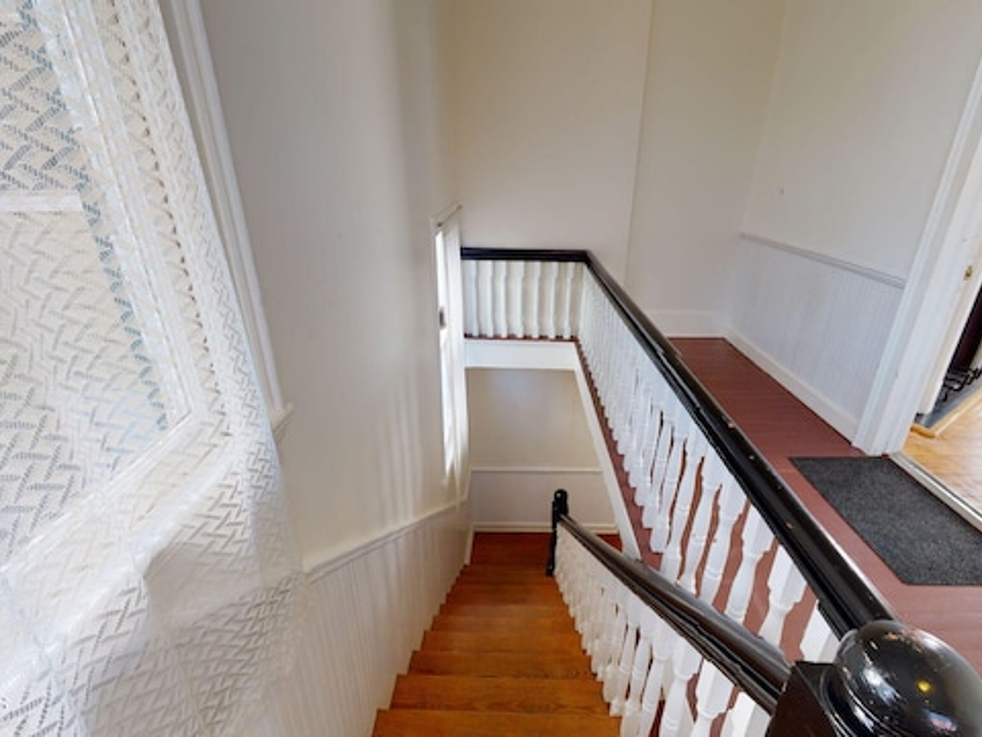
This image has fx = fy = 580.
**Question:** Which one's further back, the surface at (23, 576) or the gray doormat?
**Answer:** The gray doormat

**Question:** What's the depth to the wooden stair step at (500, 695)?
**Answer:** Approximately 1.97 metres

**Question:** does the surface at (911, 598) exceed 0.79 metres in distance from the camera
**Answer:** Yes

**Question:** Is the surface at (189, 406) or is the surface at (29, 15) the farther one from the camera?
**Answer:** The surface at (189, 406)

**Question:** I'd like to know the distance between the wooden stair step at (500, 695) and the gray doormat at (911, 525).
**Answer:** Approximately 1.58 metres

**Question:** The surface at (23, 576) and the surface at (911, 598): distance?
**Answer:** Approximately 2.23 metres

